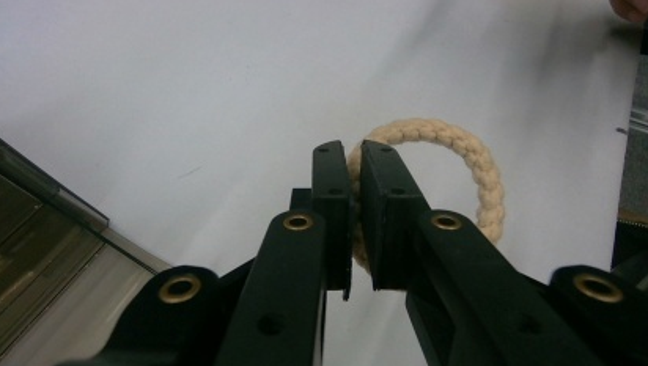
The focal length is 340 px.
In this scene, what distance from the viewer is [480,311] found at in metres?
0.049

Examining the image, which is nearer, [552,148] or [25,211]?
[25,211]

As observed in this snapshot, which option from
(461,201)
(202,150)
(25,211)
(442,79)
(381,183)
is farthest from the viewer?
(442,79)

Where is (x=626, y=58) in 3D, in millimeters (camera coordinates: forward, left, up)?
(236, -212, 87)

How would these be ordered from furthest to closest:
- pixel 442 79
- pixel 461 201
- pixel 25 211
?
pixel 442 79 > pixel 461 201 > pixel 25 211

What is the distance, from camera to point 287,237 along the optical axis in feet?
0.224

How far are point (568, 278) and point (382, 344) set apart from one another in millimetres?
102

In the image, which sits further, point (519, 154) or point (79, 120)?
point (79, 120)

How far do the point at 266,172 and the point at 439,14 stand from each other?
194mm

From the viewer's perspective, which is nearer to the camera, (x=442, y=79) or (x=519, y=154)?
(x=519, y=154)

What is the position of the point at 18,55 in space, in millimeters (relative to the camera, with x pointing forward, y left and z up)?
(261, 235, 98)

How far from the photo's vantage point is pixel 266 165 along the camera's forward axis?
200mm

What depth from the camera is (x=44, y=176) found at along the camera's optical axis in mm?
142

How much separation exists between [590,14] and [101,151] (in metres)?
0.368

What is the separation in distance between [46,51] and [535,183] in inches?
14.01

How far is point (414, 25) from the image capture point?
26.4 cm

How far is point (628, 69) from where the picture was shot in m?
0.230

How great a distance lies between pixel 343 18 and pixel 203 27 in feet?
0.369

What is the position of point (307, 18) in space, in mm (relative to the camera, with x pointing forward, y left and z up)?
(274, 13, 133)

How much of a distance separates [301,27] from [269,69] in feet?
0.173

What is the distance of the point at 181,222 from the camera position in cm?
18.2

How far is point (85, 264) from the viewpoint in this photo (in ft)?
0.555

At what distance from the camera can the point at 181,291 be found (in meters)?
0.061
